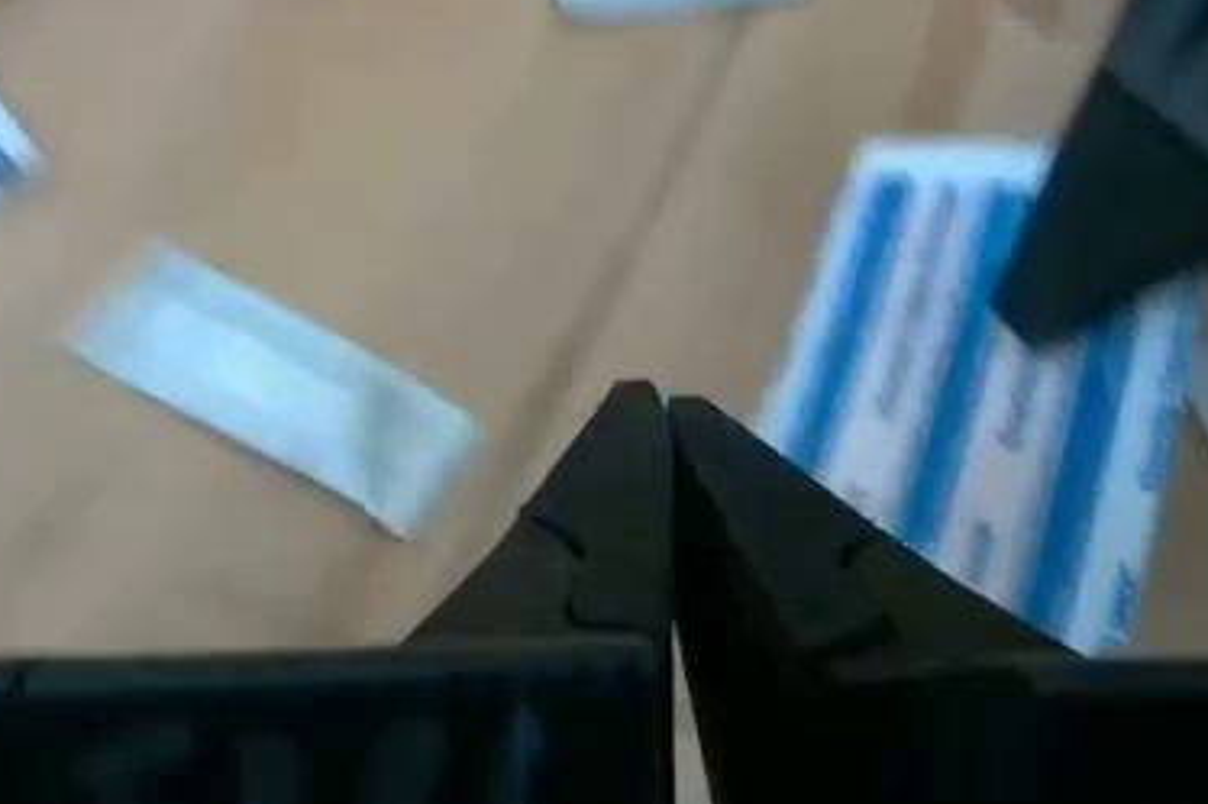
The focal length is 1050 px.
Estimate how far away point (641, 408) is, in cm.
10.3
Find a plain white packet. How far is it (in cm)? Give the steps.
Pixel: (266, 382)
Endpoints: (104, 289), (454, 483)
Span in pixels = sqrt((454 - 104)^2 + (483 - 289)^2) = 400 px
True span: about 6.3 cm
Distance from the camera = focal length * true span / span in pixels = 1050 * 6.3 / 400 = 16.5 cm
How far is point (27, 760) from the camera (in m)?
0.036
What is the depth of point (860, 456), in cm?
16.3
